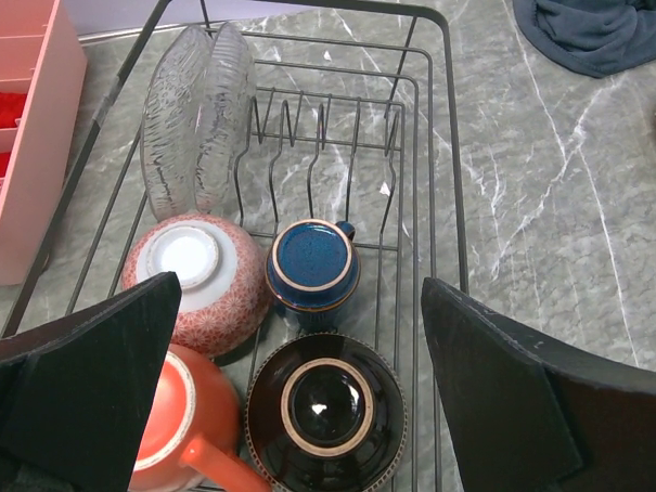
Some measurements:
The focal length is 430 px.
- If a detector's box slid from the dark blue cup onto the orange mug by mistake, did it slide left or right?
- left
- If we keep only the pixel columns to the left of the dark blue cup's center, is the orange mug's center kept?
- yes
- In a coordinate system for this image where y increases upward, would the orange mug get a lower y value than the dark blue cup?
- yes
